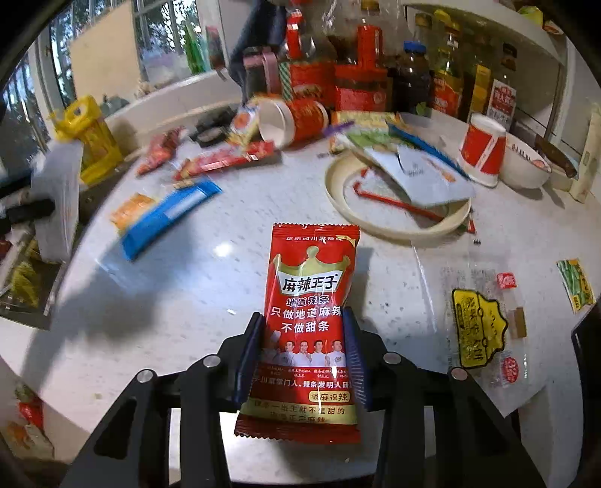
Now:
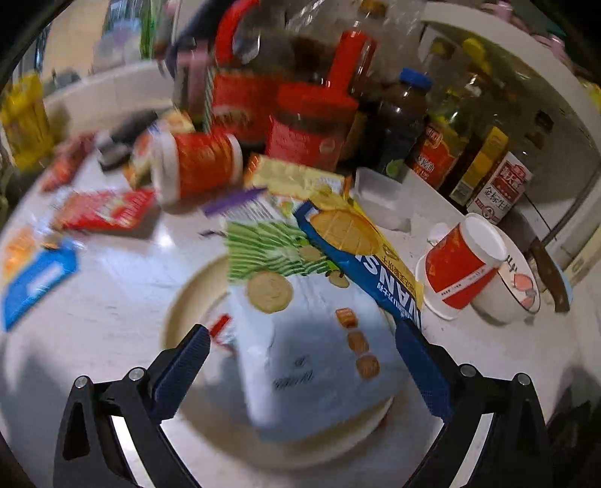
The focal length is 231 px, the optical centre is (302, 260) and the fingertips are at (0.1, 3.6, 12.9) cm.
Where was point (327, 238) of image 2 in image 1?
[405, 131]
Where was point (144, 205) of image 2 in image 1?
[266, 148]
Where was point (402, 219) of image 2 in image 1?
[438, 138]
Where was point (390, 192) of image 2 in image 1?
[424, 124]
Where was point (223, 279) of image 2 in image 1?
[350, 164]
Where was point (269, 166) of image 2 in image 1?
[346, 114]
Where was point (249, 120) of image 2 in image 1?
[320, 92]
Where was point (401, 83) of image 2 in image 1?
[406, 52]
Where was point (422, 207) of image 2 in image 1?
[448, 131]
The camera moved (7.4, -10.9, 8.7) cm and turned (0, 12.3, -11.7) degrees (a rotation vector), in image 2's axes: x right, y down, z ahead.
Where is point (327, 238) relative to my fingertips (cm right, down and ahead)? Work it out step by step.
Same point in image 1: (405, 131)
Lens distortion: too large to triangulate
Depth by eye ~ 14.2 cm
Right of the camera = (x - centre x) * depth / focal length = (327 - 302) * 14.2 / 231 = 1.5 cm
Down from the camera = (y - centre y) * depth / focal length = (238 - 260) * 14.2 / 231 = -1.4 cm
Offset = (right, down, depth) - fingertips = (1.5, -1.4, 14.2) - (0.1, 3.6, 12.9) = (1.4, -5.0, 1.3) cm
If I closed now, would that point be between the fingertips? no
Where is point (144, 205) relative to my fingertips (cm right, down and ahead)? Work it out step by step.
Same point in image 1: (266, 148)
Lens distortion: too large to triangulate
Depth by eye ~ 17.0 cm
Right of the camera ~ -14.4 cm
Down from the camera ~ -5.0 cm
Offset = (right, down, depth) - fingertips = (-14.4, -5.0, 17.0) - (0.1, 3.6, 12.9) = (-14.5, -8.6, 4.1) cm
If I closed now, would that point be between the fingertips? no
